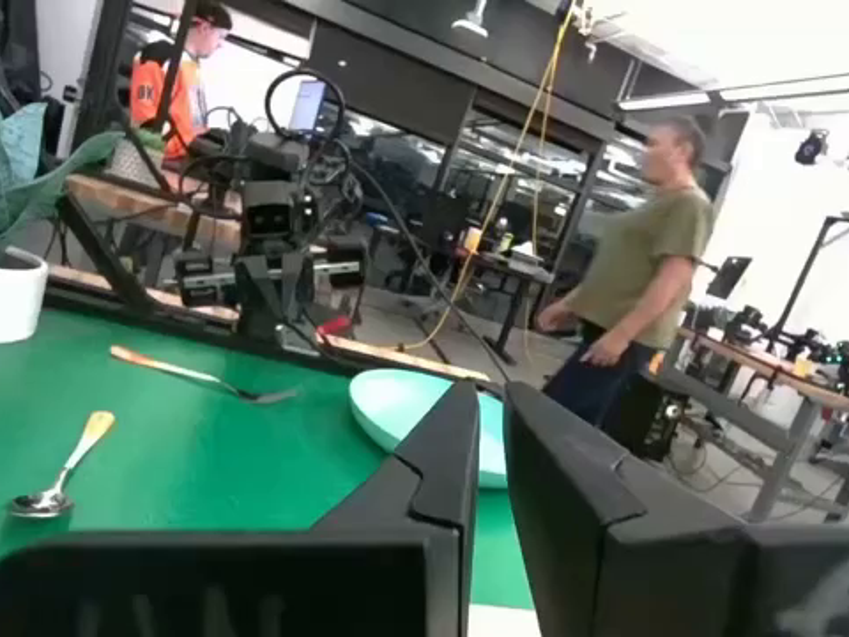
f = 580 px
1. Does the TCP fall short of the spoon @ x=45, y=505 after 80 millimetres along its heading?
Yes
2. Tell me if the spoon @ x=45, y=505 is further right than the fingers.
No
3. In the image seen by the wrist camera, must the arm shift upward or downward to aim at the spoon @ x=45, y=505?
down
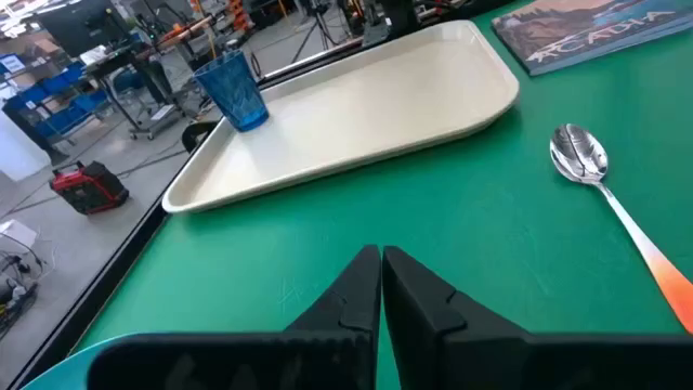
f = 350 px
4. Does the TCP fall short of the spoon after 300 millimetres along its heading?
No
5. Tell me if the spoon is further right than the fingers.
Yes
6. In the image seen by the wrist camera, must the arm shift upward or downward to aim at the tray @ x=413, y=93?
up
